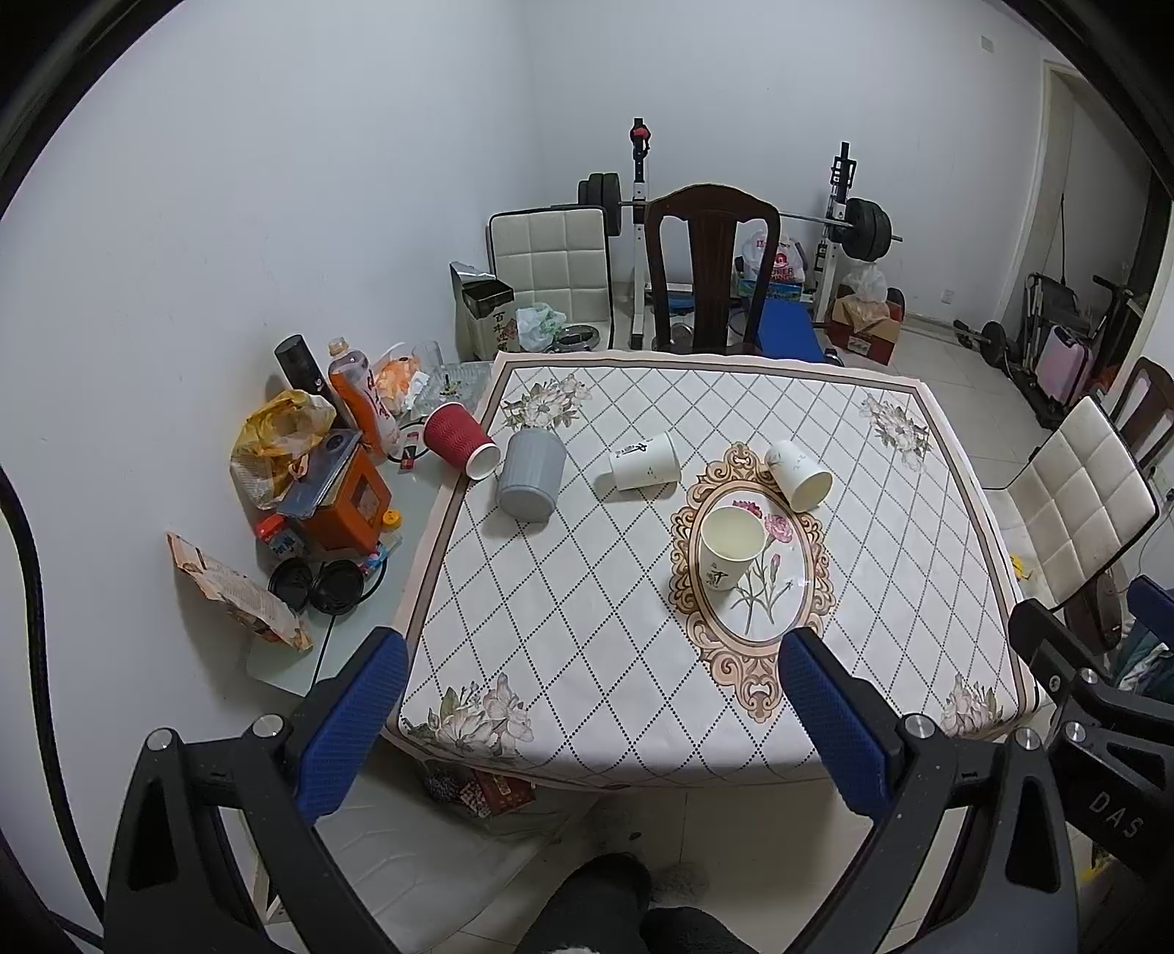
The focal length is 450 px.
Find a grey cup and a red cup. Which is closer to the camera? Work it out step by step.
Grey cup: pixel (527, 485), depth: about 56.1 cm
Red cup: pixel (454, 432), depth: about 64.0 cm
Compare the depths: 56.1 < 64.0
Answer: grey cup
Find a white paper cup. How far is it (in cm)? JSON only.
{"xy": [805, 481], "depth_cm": 54.2}
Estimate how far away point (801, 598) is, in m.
0.509
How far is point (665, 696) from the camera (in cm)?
45.4
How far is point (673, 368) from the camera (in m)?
0.808
